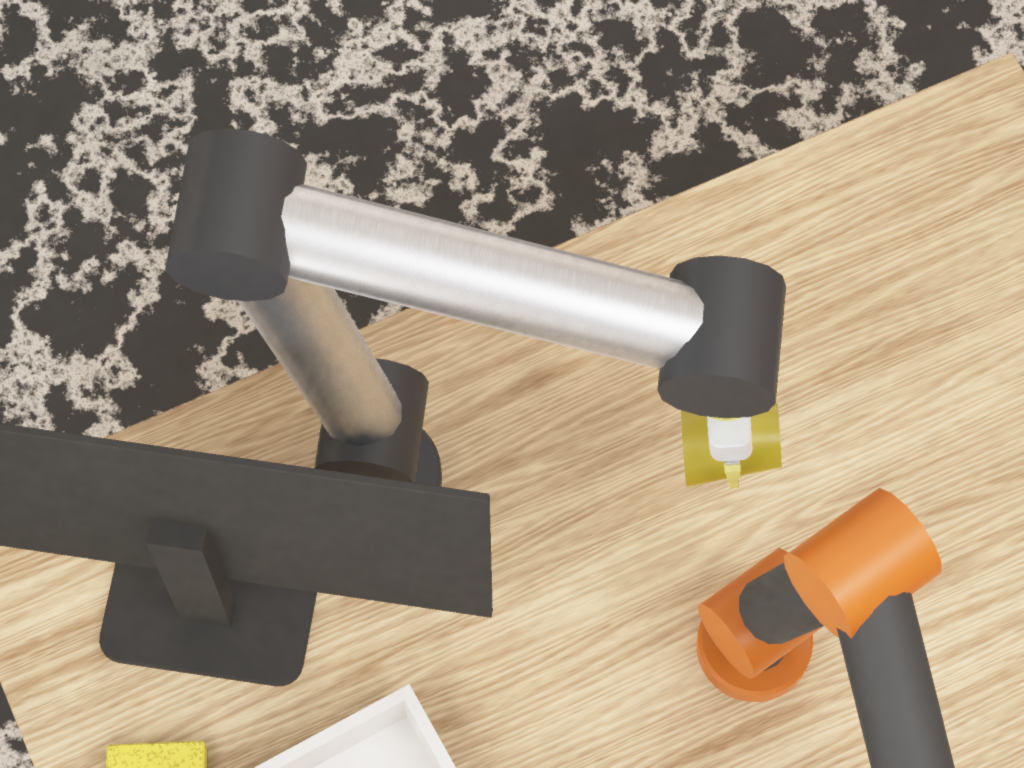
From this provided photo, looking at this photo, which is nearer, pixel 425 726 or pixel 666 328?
pixel 666 328

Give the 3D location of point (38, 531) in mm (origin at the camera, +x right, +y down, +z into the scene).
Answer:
(-479, 149, 2542)

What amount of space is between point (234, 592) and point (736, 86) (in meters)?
1.31

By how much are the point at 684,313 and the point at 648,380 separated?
24.09 inches

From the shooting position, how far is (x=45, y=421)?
3.46 meters

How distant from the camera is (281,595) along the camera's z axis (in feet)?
8.82

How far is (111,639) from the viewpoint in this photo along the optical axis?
267.1cm

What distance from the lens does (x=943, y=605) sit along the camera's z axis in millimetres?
2695

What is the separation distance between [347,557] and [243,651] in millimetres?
264

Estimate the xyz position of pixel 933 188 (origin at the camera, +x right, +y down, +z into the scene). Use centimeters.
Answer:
(48.2, -22.4, 287.3)

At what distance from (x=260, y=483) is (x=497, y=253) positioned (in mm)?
326

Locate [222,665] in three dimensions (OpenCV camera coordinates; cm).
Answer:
(-30.6, 29.8, 266.1)

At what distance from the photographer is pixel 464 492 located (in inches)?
88.11

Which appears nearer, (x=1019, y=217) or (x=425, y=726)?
(x=425, y=726)

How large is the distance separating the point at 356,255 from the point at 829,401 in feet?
2.72

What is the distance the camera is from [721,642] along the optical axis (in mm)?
2562

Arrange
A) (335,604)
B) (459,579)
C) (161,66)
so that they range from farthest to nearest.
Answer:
(161,66)
(335,604)
(459,579)

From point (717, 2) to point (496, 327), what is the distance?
1.63 metres

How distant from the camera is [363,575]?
2512 mm

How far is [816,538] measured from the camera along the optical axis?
2161mm

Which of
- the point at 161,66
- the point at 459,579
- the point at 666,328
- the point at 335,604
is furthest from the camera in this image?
the point at 161,66

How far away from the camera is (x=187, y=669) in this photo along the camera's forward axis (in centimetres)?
265.9

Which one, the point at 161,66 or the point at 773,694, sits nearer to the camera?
the point at 773,694
